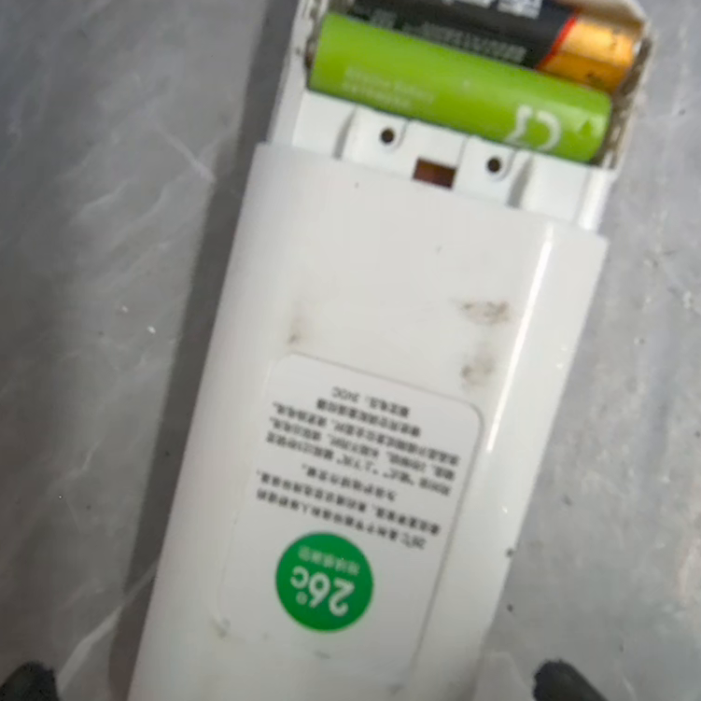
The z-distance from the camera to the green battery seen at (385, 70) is 9.1 centimeters.
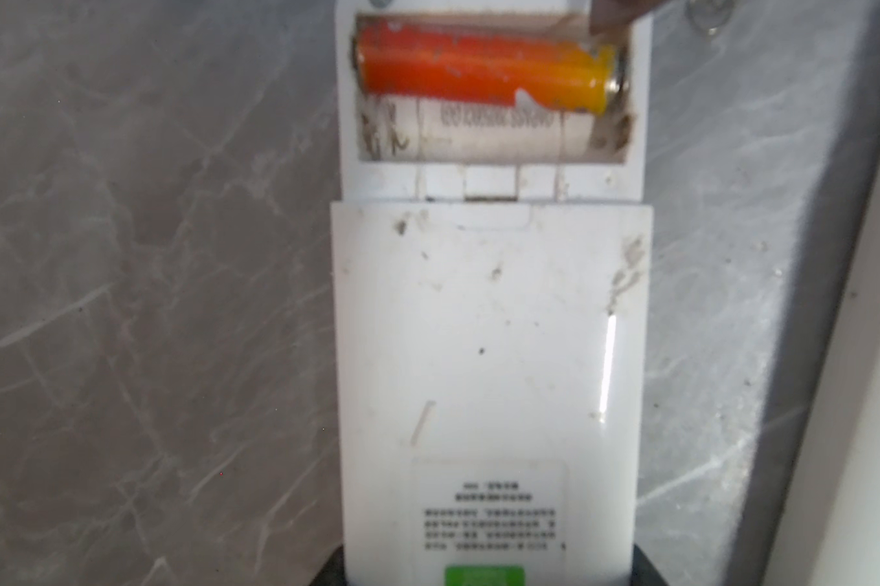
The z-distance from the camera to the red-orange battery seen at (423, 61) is 7.2 centimeters.
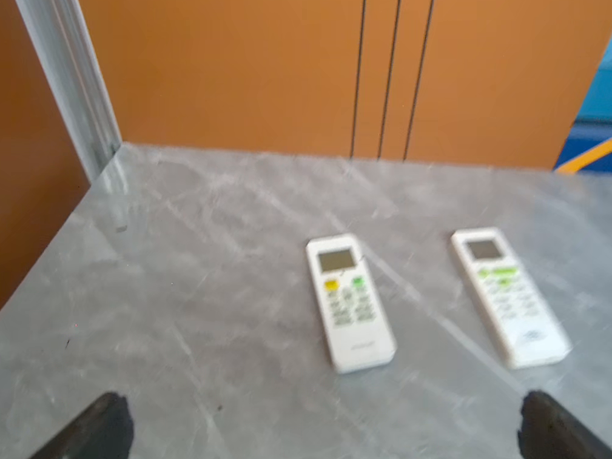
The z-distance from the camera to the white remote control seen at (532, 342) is 35.1 centimeters.
